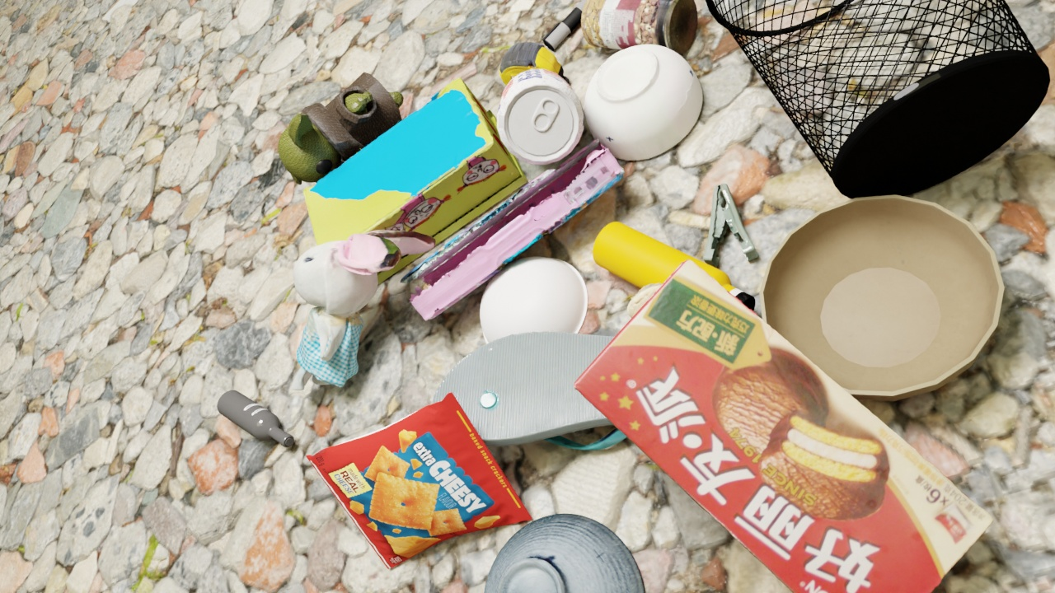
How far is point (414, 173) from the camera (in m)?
0.764
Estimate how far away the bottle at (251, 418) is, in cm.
79.4
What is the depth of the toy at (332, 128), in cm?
86.0
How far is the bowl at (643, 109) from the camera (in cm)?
71.9
